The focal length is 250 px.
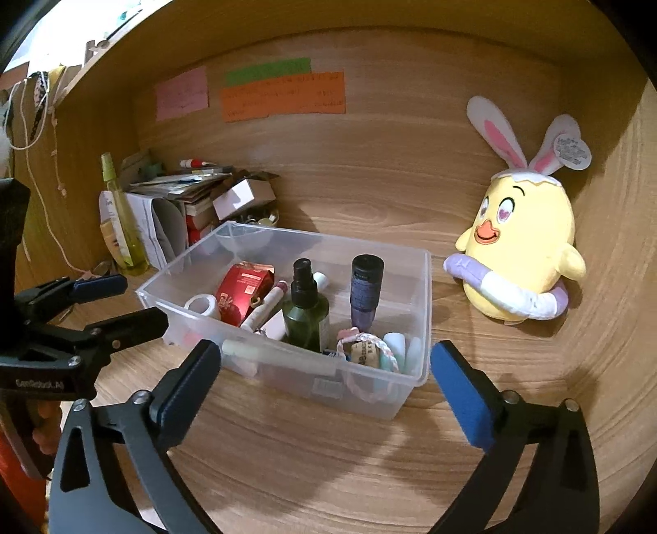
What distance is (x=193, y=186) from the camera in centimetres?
30.6

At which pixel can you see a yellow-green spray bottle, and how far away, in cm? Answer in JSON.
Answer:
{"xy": [121, 222], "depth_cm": 30.9}

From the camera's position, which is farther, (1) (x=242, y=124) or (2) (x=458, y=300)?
(1) (x=242, y=124)

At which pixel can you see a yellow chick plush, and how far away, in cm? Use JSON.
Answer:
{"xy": [521, 255], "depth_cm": 19.0}

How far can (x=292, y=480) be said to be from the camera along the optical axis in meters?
0.14

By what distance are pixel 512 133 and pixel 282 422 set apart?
0.40 m

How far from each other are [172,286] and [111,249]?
254 millimetres

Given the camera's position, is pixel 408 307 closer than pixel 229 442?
No

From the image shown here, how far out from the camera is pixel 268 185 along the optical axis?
391 millimetres

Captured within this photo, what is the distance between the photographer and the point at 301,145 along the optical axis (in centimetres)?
34.7

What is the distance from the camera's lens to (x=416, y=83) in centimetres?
25.0

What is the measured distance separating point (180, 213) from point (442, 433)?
42.3cm

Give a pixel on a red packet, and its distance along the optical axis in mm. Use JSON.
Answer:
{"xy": [242, 294], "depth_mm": 283}

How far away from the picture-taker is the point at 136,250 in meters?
0.35

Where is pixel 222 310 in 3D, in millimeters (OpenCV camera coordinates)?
(-118, 44, 278)

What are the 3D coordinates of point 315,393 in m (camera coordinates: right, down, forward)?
(-0.006, 0.096, 0.186)

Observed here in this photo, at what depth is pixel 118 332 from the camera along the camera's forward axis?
0.322ft

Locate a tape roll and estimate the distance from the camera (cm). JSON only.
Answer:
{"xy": [203, 306], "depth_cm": 25.9}

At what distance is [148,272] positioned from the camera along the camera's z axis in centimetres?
36.8

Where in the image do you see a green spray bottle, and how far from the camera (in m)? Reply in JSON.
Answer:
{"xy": [306, 316], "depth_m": 0.206}

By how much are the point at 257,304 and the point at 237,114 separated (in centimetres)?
30.9

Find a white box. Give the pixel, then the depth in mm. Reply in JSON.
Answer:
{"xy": [242, 199], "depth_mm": 341}

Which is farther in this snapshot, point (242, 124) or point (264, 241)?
point (242, 124)
